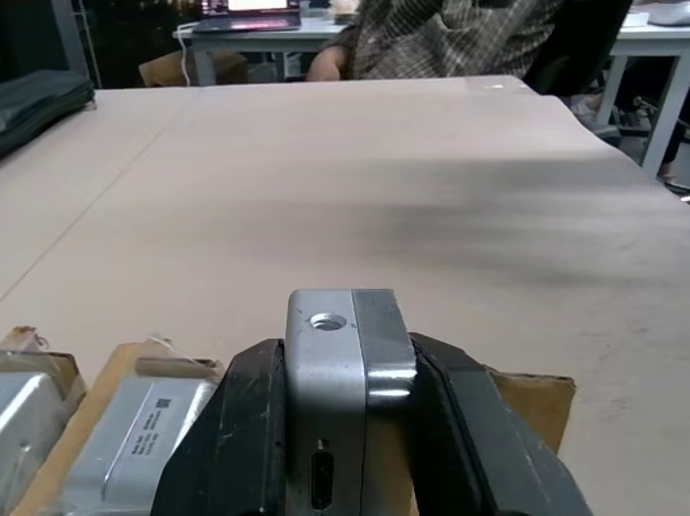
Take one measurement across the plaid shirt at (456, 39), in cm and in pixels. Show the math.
Actual span ~ 42.2 cm
Endpoints: (334, 39), (546, 39)
Span in the image = 546 - 334 = 212 px
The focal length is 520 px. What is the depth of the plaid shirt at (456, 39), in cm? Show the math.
Depth = focal length * actual span / span in the image = 520 * 42.2 / 212 = 103.5 cm
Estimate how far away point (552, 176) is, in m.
0.354
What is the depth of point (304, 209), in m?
0.325
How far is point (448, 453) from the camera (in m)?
0.068
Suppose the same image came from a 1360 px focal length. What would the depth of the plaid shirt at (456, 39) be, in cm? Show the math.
Depth = focal length * actual span / span in the image = 1360 * 42.2 / 212 = 270.7 cm
